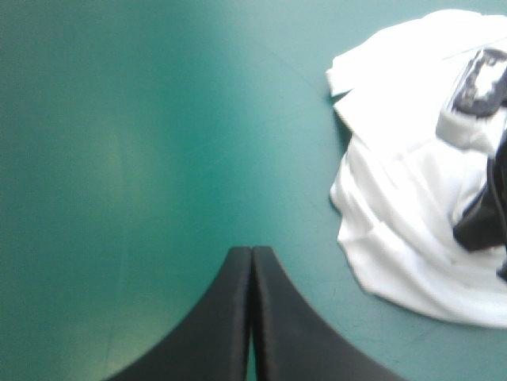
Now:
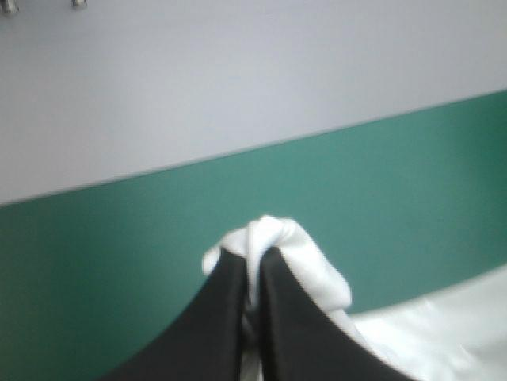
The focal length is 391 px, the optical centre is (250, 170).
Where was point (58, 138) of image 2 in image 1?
out of view
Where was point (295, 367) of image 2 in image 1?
on the gripper
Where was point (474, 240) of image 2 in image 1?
out of view
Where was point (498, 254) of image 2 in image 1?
out of view
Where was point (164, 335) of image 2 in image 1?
on the gripper
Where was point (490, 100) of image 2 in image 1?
out of view
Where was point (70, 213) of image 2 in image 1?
out of view
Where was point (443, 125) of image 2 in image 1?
out of view
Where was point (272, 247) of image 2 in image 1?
moved
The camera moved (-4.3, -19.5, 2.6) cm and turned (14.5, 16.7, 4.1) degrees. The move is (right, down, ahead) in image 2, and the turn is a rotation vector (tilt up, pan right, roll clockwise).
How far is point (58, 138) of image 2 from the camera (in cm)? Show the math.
Same point in image 1: out of view, so can't triangulate
Estimated depth ~ 59.2 cm
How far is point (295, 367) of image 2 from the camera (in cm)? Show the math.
Same point in image 1: it moves with the camera, so can't triangulate
Estimated depth ~ 6.2 cm
